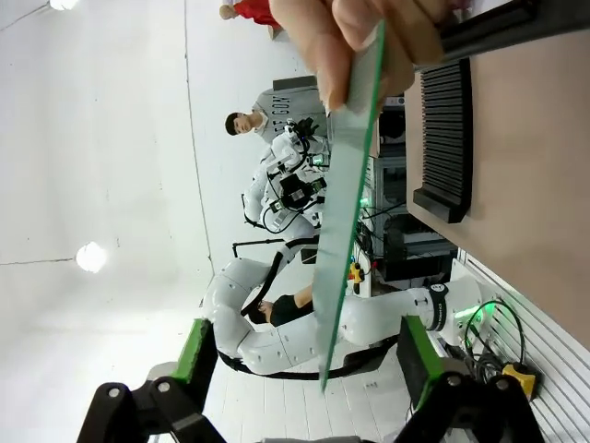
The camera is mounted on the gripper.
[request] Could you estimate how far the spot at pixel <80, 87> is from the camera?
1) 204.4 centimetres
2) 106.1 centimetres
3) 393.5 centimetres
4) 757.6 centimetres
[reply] 3)
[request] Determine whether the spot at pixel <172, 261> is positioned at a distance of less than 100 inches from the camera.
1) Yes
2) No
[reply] 2)
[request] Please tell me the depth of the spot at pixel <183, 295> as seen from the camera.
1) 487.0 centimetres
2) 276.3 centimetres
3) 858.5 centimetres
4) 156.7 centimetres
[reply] 1)
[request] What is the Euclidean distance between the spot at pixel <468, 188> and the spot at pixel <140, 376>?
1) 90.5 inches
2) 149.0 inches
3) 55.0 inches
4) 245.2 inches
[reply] 2)
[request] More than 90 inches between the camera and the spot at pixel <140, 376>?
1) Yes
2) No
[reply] 1)
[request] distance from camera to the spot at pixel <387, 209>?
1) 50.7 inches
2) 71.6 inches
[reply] 2)
